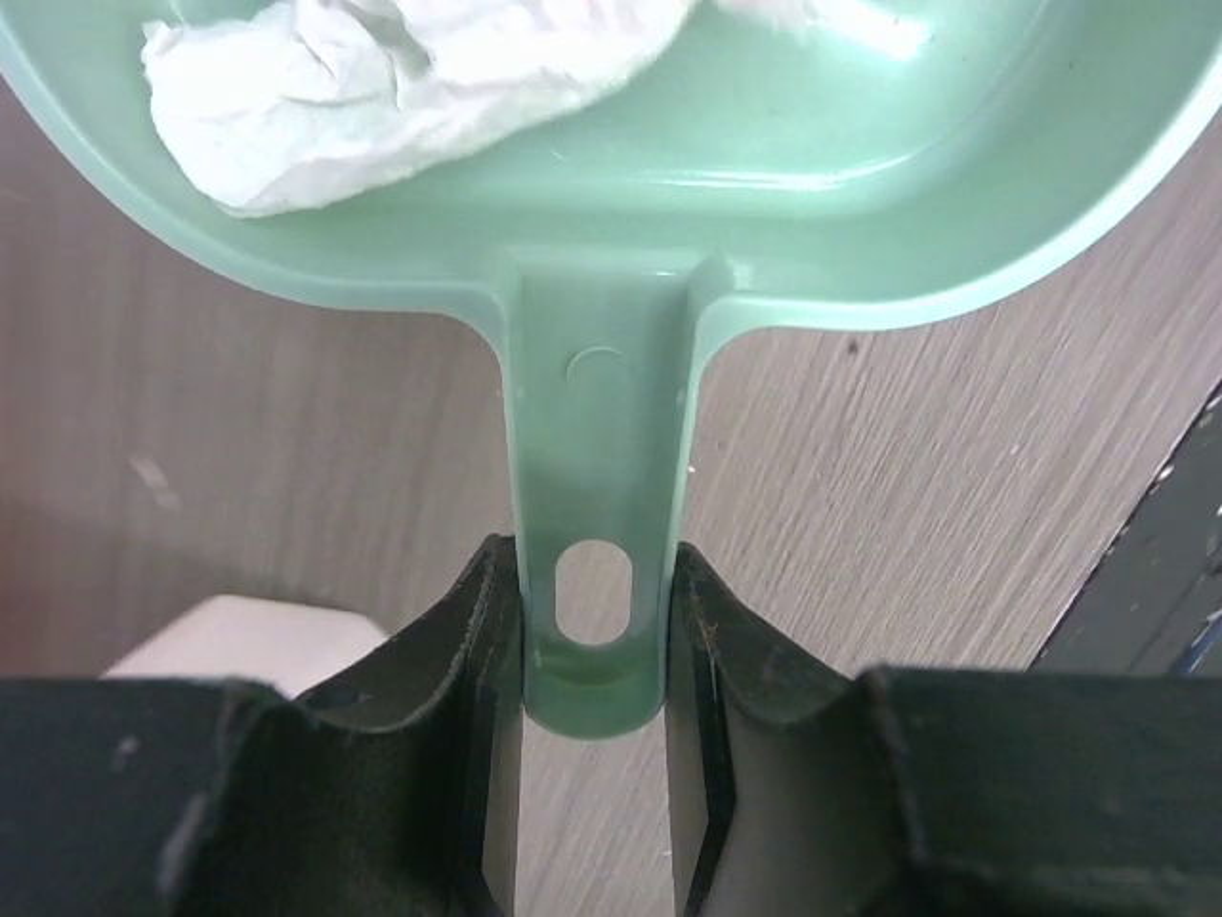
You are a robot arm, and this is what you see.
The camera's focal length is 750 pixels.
To make the green dustpan's bounding box enclose the handle as well, do you extend it on the right or left side?
1) right
2) left
Answer: 2) left
Sweeping across the image from its right edge, which of the green dustpan or the handle would the gripper draw level with first?
1) the green dustpan
2) the handle
Answer: 1) the green dustpan
